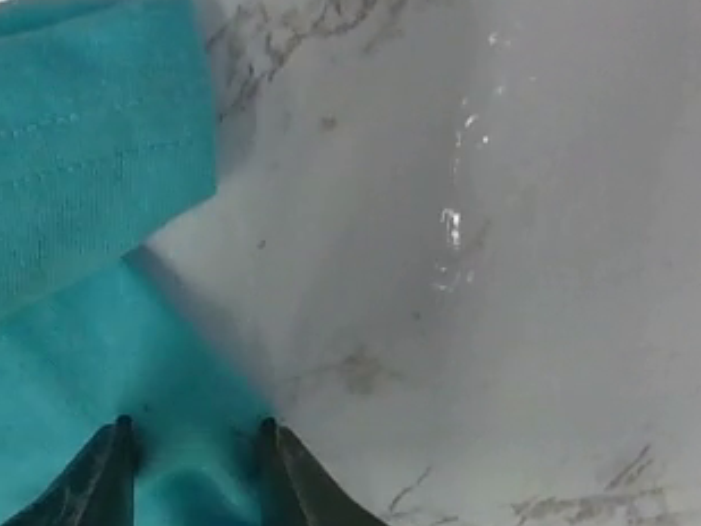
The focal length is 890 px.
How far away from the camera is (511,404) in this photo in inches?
5.82

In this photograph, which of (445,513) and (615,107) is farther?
(445,513)

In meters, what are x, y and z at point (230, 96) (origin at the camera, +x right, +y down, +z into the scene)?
(-0.017, -0.023, 0.126)

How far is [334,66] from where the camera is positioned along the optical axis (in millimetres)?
125

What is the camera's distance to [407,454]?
0.152 m

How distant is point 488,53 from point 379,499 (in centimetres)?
7.7

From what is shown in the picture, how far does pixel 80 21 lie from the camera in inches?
4.62

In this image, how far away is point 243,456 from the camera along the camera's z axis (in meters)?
0.148

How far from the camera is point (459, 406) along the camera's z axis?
0.148m

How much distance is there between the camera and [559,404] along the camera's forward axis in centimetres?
14.8

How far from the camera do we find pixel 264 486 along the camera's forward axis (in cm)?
14.1

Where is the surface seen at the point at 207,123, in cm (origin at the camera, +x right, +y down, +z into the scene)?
(-2.0, -1.9, 12.3)

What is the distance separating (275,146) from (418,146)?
0.066 feet

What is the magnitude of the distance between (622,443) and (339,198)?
0.206 feet

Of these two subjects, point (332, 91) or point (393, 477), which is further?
point (393, 477)

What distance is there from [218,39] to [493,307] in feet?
0.188

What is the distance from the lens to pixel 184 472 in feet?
0.482

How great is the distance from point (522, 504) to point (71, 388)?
0.079m

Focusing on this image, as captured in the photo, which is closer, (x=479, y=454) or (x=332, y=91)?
(x=332, y=91)

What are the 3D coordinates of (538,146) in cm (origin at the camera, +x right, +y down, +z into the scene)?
(2.6, -1.6, 13.0)
